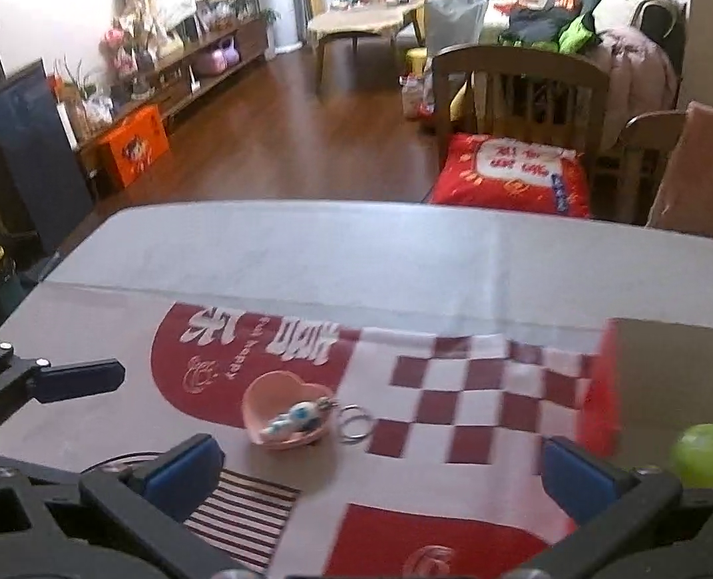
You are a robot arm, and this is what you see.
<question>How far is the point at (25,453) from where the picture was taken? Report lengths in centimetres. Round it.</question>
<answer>38 cm</answer>
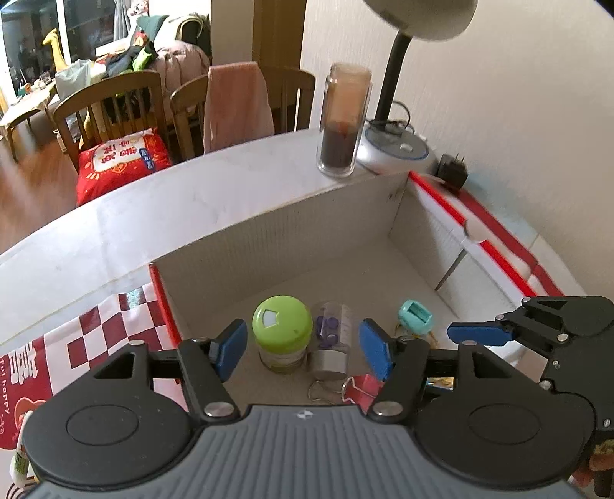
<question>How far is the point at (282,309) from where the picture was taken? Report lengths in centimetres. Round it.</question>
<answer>20 cm</answer>
